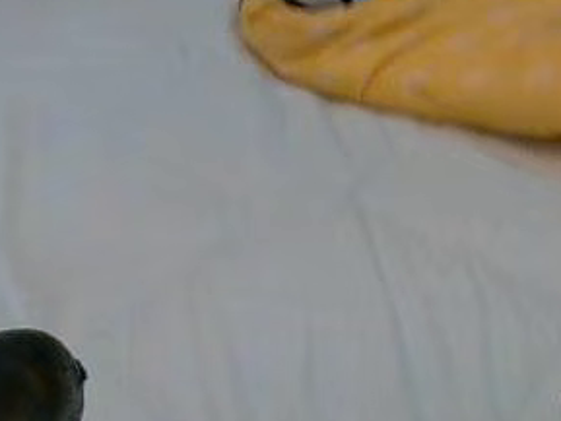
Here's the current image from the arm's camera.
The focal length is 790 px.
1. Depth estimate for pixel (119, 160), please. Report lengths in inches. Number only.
12.4
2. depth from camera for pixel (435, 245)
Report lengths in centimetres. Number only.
27.0
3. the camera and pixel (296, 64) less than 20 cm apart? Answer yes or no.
No
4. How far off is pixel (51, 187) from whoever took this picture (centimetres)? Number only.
29.7
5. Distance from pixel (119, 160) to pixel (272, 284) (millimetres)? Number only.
95
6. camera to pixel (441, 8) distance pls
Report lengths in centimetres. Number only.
37.5
